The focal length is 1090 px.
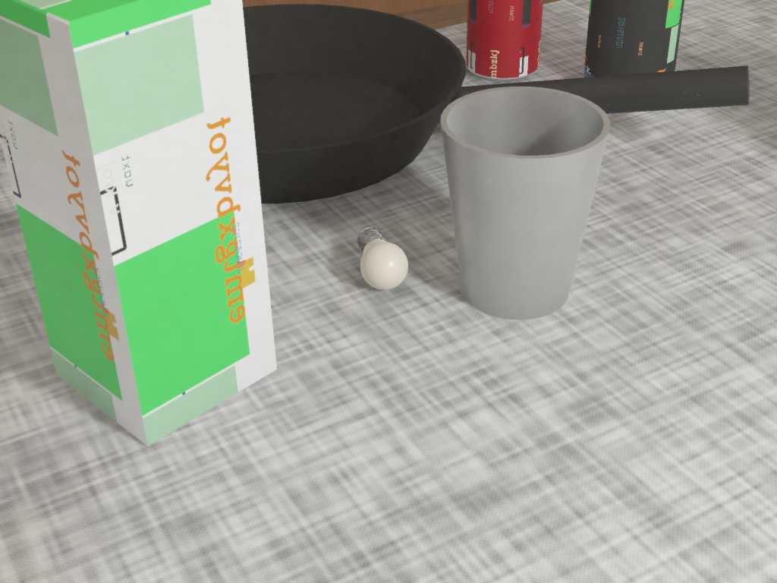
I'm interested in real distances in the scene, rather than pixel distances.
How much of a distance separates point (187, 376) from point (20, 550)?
9.6 cm

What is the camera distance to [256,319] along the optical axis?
482 mm

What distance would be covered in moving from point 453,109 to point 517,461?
0.17 metres

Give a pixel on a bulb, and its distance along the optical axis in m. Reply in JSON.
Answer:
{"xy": [381, 260], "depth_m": 0.545}

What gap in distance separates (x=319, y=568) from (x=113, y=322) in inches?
5.00

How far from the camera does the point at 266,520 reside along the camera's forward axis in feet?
1.40

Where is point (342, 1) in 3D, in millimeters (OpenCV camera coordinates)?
(-145, -914, 3425)

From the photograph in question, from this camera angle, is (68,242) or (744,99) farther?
(744,99)

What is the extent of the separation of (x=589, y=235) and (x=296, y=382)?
0.20 metres

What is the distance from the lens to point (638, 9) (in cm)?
70.5

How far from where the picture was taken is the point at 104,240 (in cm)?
40.8

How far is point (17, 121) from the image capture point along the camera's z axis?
1.374 feet

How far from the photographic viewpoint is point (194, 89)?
1.337 ft

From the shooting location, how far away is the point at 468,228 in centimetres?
51.5

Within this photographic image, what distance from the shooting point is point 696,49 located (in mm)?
824

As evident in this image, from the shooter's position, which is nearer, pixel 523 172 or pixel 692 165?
pixel 523 172

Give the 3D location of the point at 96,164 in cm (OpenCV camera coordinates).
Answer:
(-10.4, -4.5, 38.8)

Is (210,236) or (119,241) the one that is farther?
(210,236)
